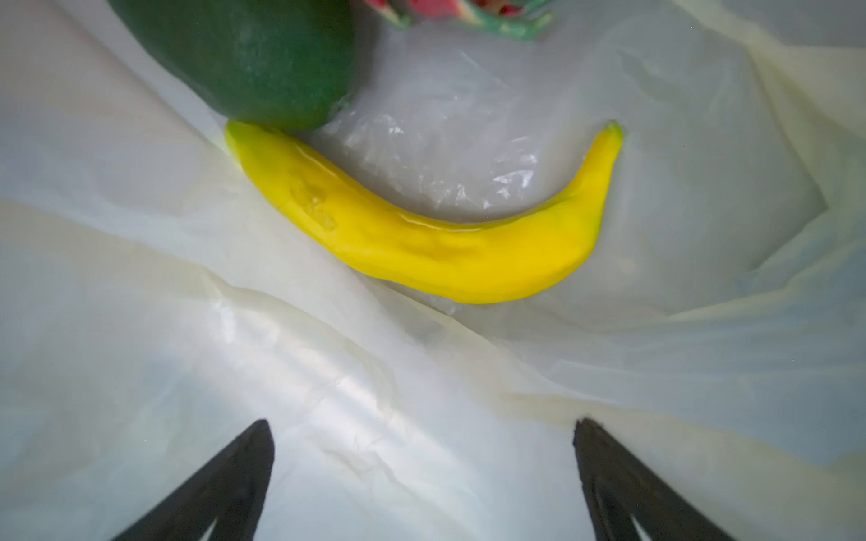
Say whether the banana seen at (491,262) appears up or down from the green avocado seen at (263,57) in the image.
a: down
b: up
a
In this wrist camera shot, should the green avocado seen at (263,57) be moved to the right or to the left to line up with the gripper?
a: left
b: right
b
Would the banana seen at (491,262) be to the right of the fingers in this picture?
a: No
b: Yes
b
